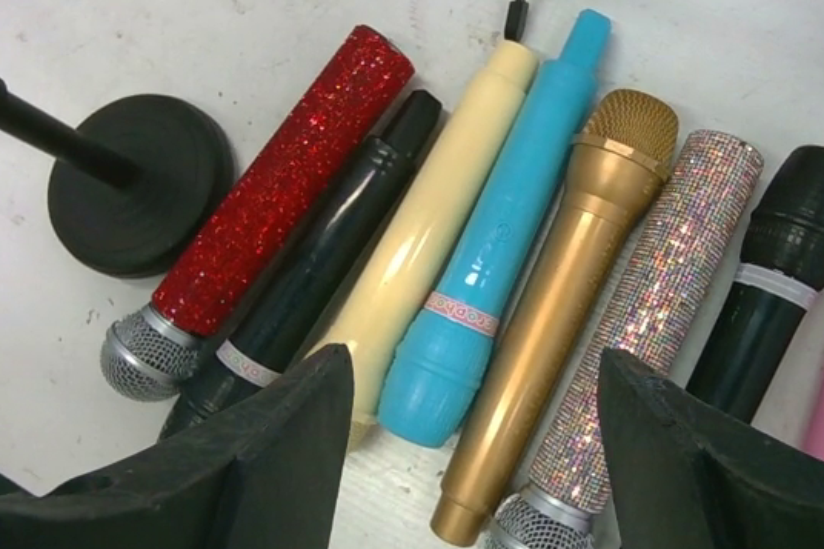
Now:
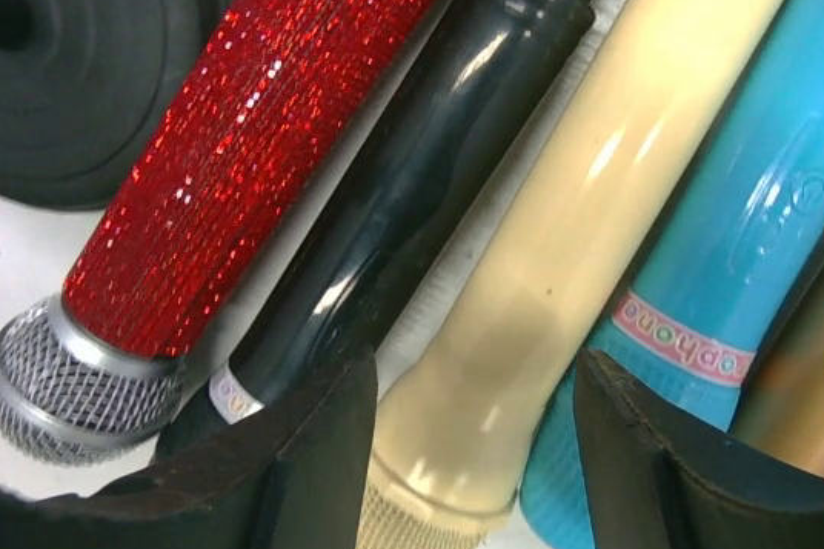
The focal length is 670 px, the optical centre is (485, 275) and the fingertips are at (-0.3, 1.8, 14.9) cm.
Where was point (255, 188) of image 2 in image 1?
[252, 252]
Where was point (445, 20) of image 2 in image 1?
[346, 171]
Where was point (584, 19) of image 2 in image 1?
[410, 166]
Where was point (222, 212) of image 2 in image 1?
[235, 264]
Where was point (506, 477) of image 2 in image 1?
[371, 392]
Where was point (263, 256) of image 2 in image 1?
[251, 285]
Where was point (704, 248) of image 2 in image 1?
[468, 264]
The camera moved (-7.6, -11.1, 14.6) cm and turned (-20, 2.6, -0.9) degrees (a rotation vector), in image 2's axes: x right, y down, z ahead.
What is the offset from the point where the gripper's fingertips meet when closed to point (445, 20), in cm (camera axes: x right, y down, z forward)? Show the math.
In image 1: (346, 171)
Lens distortion: small
With the camera's turn undone = (346, 171) rotated by (20, -2.6, 0.9) degrees = (297, -100)
Parallax in x = 297 - 445 = -148 px
Pixels from centre = 297 - 485 = -188 px
Depth = (focal length * move right - pixels from centre * move ahead) / parallax = (670 * (-7.6) - (-188) * 14.6) / (-148) = (-5092 - (-2744.8)) / (-148) = -2347.2 / (-148) = 15.9 cm
Right of the camera = (x - centre x) * depth / focal length = (445 - 485) * 15.9 / 670 = -0.9 cm
Down from the camera = (y - centre y) * depth / focal length = (20 - 275) * 15.9 / 670 = -6.1 cm
From the fingertips = (right, down, depth) - fingertips = (-0.9, -6.1, 15.9) - (-0.3, 1.8, 14.9) = (-0.6, -7.9, 1.0) cm
Is that point where the fingertips would close? no
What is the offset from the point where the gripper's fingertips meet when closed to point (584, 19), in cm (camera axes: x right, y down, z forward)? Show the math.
In image 1: (410, 166)
Lens distortion: small
With the camera's turn undone = (410, 166) rotated by (20, -2.6, 0.9) degrees = (371, -104)
Parallax in x = 371 - 584 = -213 px
Pixels from centre = 371 - 485 = -114 px
Depth = (focal length * move right - pixels from centre * move ahead) / parallax = (670 * (-7.6) - (-114) * 14.6) / (-213) = (-5092 - (-1664.4)) / (-213) = -3427.6 / (-213) = 16.1 cm
Right of the camera = (x - centre x) * depth / focal length = (584 - 485) * 16.1 / 670 = 2.4 cm
Down from the camera = (y - centre y) * depth / focal length = (19 - 275) * 16.1 / 670 = -6.2 cm
From the fingertips = (right, down, depth) - fingertips = (2.4, -6.2, 16.1) - (-0.3, 1.8, 14.9) = (2.7, -8.0, 1.2) cm
Is that point where the fingertips would close? no
